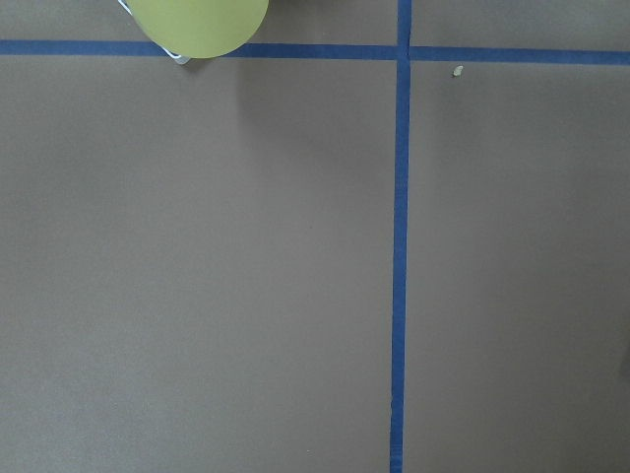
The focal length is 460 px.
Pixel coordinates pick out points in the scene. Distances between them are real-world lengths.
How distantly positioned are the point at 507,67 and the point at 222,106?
20.5cm

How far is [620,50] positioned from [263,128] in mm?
266

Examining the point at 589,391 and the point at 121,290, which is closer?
the point at 121,290

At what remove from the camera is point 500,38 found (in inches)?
12.84

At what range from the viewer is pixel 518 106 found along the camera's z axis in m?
0.331

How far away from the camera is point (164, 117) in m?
0.320

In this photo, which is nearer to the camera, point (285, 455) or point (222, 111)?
point (222, 111)

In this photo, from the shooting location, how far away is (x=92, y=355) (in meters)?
0.334

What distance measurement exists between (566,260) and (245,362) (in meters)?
0.252

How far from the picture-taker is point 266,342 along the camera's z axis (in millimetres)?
339

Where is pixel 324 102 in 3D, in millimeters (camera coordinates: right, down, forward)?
(6, -96, 325)

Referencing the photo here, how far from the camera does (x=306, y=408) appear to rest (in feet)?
1.133

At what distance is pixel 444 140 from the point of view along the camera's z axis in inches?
13.04

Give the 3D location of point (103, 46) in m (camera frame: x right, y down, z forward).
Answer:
(-0.146, -0.132, 0.314)

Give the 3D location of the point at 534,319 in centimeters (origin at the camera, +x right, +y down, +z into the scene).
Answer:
(16.6, 6.1, 34.7)

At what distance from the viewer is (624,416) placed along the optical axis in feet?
1.174

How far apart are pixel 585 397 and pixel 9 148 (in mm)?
464

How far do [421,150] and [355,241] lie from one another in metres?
0.081

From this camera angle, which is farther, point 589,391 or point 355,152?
point 589,391

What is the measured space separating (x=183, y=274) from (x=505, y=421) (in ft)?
0.884

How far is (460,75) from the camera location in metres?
0.327
